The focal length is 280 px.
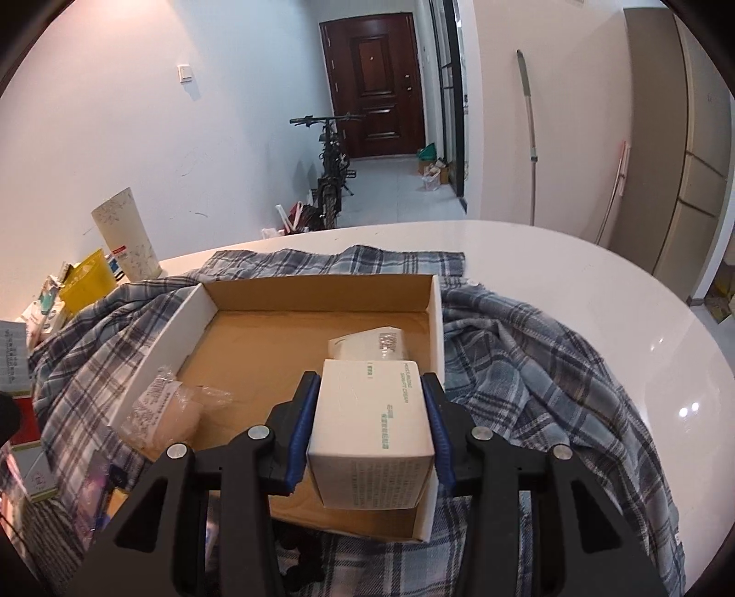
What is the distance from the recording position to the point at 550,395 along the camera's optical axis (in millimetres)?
150

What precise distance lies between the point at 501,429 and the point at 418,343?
95mm

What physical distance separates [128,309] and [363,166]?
3.521 m

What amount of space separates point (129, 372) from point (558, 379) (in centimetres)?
41.2

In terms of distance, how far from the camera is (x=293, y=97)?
1.901 metres

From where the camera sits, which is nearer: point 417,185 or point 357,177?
point 417,185

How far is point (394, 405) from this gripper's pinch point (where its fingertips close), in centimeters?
3.1

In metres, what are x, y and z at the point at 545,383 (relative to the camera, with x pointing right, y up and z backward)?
(0.120, -0.052, -0.157)

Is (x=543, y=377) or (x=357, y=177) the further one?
(x=357, y=177)

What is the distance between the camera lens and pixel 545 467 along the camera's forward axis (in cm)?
6.1

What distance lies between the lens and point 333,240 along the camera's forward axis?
1.246ft

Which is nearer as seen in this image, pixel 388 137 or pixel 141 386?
pixel 141 386

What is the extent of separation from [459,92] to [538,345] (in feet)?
7.741

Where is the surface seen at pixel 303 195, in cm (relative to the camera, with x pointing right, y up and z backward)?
(-54.6, 96.3, -228.5)

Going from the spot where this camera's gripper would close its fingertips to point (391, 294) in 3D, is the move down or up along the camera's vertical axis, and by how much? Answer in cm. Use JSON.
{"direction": "up", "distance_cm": 4.6}

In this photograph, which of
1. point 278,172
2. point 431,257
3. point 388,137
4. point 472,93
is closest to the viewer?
point 431,257

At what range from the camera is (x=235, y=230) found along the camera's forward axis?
1326 millimetres

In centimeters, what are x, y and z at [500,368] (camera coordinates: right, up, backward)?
(8.8, -4.0, -16.8)

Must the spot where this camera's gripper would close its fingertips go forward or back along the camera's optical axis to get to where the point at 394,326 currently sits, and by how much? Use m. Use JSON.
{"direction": "forward", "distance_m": 0.104}

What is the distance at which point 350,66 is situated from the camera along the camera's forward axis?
2.704 m

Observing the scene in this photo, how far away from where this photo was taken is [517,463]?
6.4 centimetres

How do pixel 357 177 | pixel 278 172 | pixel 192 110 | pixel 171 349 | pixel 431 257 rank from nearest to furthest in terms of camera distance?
pixel 171 349 → pixel 431 257 → pixel 192 110 → pixel 278 172 → pixel 357 177

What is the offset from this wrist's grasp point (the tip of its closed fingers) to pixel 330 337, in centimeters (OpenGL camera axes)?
(-3.2, 1.1, -10.7)

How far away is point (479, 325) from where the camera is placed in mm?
208

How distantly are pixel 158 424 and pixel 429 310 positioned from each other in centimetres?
21.7

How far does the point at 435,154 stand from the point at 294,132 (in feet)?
5.143

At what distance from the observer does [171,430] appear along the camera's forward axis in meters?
0.141
